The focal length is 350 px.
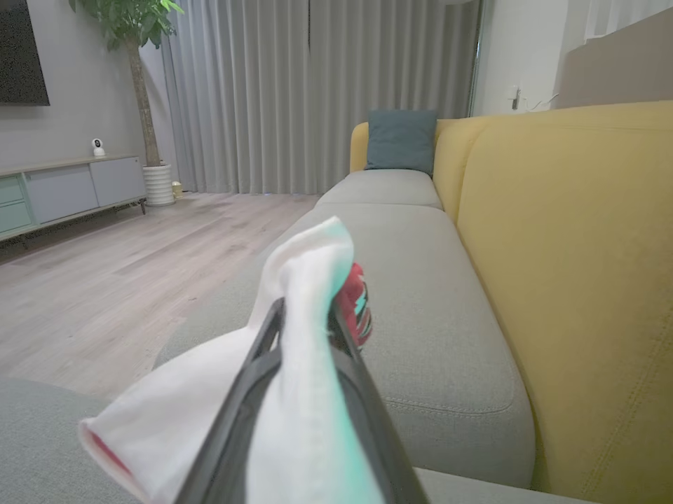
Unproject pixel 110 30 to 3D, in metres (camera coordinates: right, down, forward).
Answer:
(-1.816, -1.796, 2.691)

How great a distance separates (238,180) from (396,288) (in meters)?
3.415

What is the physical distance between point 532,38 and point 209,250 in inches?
75.08

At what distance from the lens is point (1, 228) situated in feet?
5.671

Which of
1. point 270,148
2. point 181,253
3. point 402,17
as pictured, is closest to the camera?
point 181,253

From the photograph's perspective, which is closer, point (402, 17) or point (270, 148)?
point (402, 17)

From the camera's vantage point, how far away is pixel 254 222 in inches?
102.36

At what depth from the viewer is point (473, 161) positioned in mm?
1199

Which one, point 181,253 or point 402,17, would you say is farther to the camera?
point 402,17

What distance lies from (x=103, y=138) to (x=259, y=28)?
1729 mm

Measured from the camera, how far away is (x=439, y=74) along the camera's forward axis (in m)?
3.199

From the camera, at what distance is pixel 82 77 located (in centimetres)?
255.6

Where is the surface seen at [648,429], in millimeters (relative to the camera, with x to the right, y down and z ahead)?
(297, 169, 332)

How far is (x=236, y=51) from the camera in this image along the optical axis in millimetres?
3348

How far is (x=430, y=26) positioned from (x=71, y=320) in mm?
3371

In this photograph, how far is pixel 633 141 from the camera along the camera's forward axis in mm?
412

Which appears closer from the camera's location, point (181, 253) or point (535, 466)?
point (535, 466)

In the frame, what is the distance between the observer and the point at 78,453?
0.943 ft

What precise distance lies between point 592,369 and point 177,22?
4.201 m

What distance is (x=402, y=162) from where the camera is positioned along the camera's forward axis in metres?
2.475

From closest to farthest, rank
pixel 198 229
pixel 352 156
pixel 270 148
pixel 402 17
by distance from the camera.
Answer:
pixel 198 229, pixel 352 156, pixel 402 17, pixel 270 148

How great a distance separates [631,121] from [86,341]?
144.7 centimetres

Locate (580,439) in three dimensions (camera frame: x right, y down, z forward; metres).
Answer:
(0.273, 0.210, 0.391)
